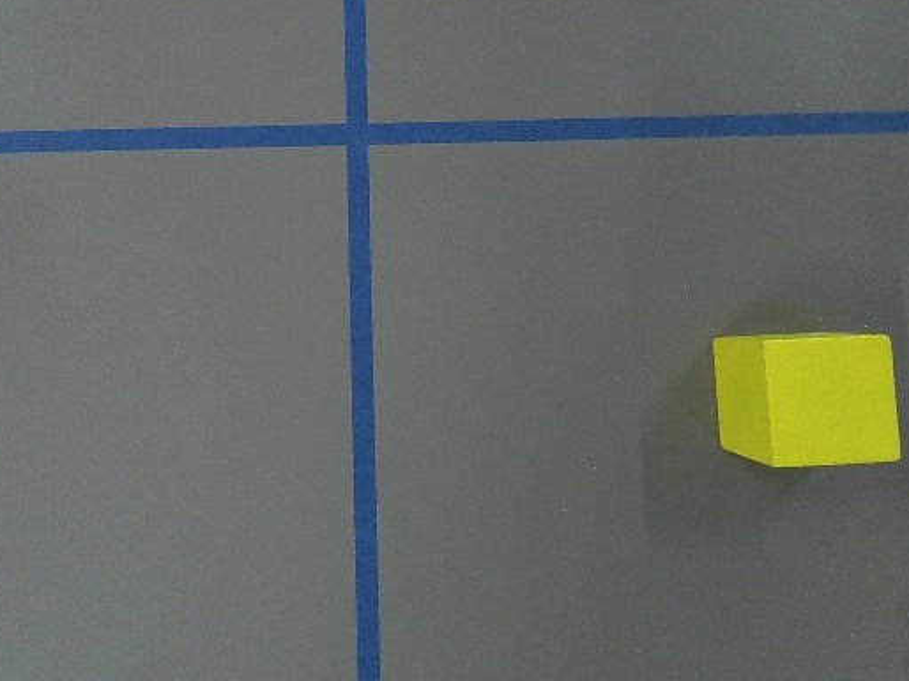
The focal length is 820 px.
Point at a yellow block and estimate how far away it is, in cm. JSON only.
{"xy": [807, 398], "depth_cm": 32.0}
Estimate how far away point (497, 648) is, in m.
0.363
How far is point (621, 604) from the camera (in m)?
0.363
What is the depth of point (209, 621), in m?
0.364
